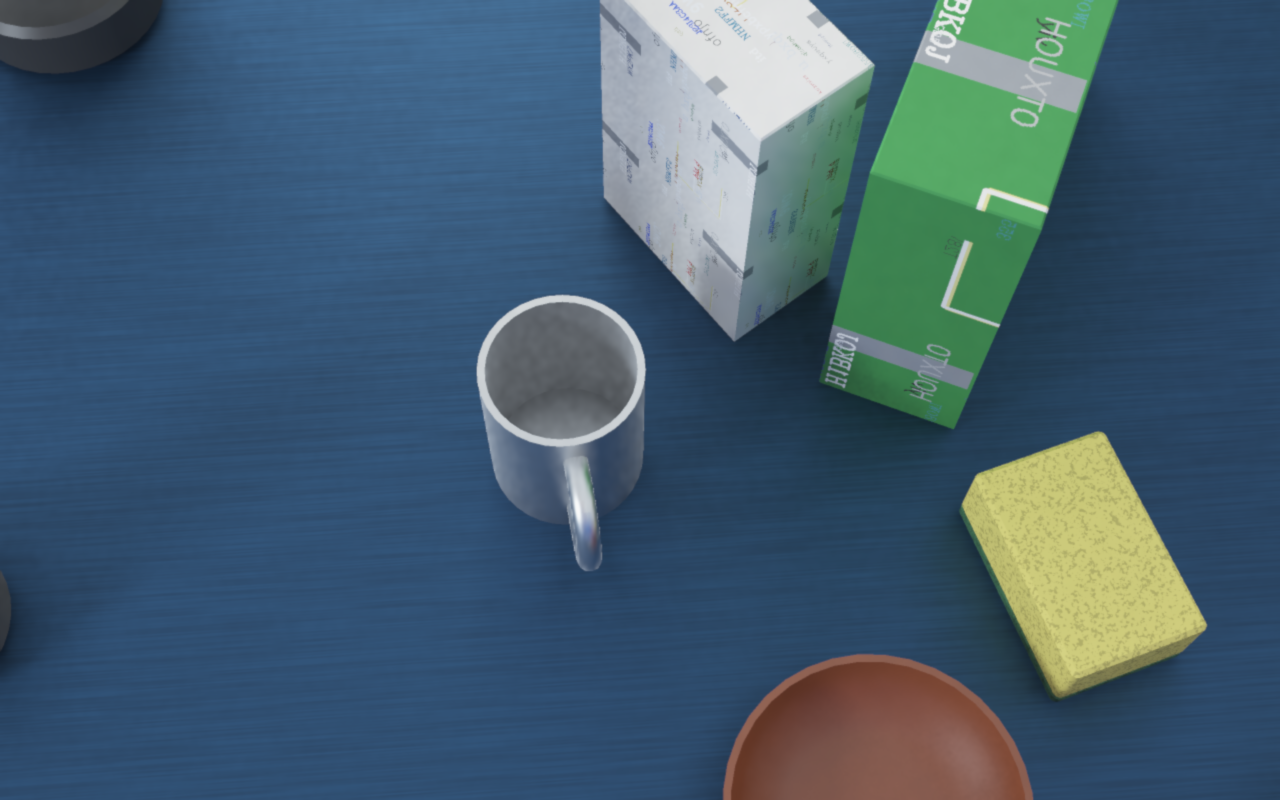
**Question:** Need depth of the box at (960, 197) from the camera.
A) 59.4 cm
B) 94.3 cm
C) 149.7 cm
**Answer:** A) 59.4 cm

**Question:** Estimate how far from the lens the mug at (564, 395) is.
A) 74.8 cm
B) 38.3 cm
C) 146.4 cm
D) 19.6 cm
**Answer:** A) 74.8 cm

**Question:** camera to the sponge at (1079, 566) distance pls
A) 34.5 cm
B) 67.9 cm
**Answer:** B) 67.9 cm

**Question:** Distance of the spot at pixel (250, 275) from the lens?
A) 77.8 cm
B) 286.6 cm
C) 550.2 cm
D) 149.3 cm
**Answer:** A) 77.8 cm

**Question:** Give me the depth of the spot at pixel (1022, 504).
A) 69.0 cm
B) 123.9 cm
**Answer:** A) 69.0 cm

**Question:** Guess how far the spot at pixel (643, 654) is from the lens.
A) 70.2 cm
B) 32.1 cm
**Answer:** A) 70.2 cm

